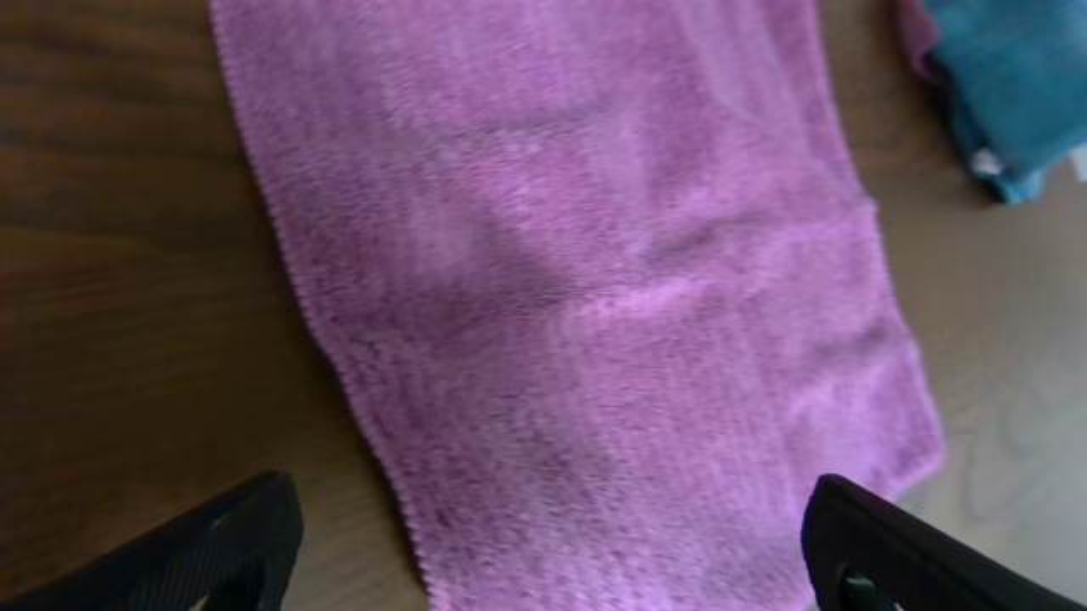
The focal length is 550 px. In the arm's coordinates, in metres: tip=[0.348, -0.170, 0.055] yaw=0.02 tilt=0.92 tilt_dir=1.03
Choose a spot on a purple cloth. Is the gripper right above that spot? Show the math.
Purple cloth: at (571, 206)
Spot straight below the gripper: (406, 488)
Offset right in the picture: about 0.052 m
Offset up in the picture: about 0.095 m
Picture right, in the arm's axes = (cos(yaw), sin(yaw)) = (cos(0.02), sin(0.02)) = (1.000, 0.020)
Picture up, in the arm's axes = (-sin(yaw), cos(yaw)) = (-0.020, 1.000)
Move = offset right * picture right + offset up * picture up = 0.052 * (1.000, 0.020) + 0.095 * (-0.020, 1.000) = (0.050, 0.096) m
Target = tip + move = (0.348, -0.170) + (0.050, 0.096) = (0.398, -0.074) m
Length of the move = sqrt(0.050^2 + 0.096^2) = 0.108 m
Lined up (within 0.02 m)? 0.108 >= 0.02, so no
